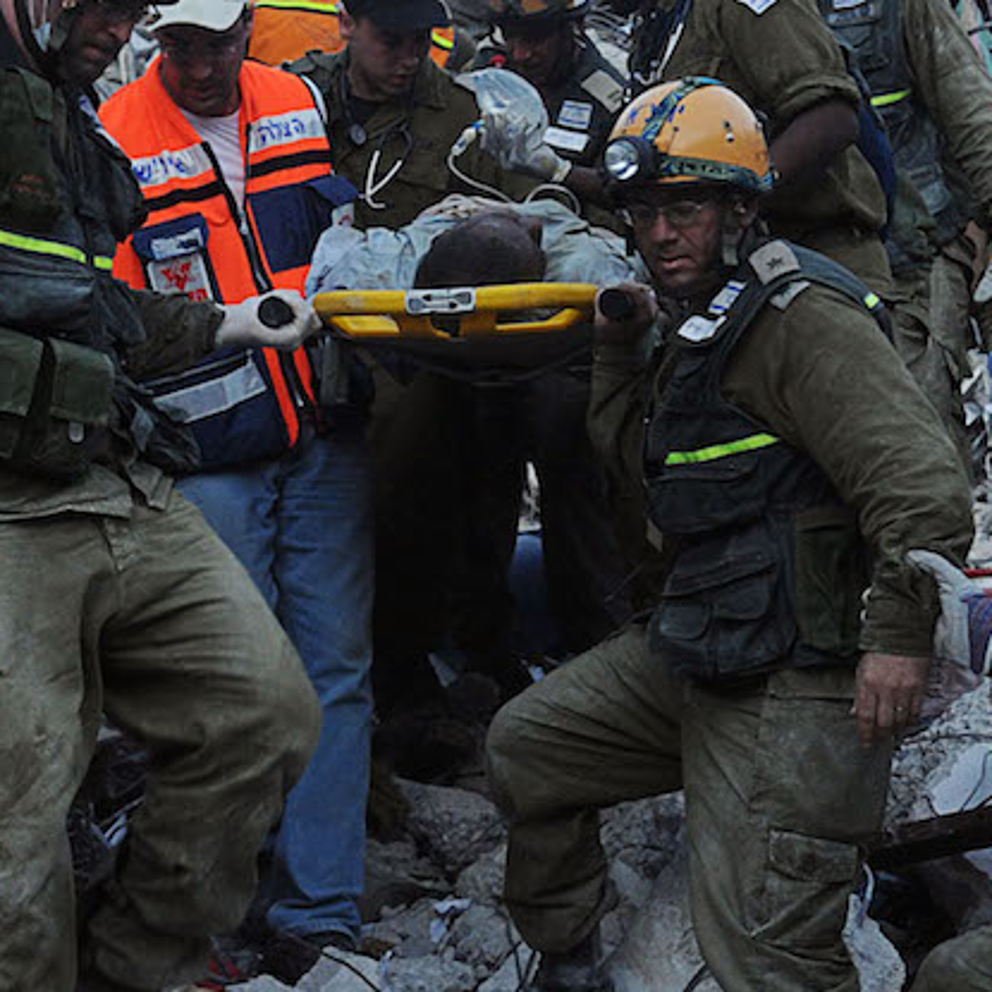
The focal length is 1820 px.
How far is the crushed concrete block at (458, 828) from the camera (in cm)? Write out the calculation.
Edges: (407, 829), (502, 829)
True size ≈ 25.0 cm
Apparent size = 502 − 407 = 95 px
Depth = focal length × true size ÷ apparent size = 1820 × 25.0 ÷ 95 = 478.9 cm
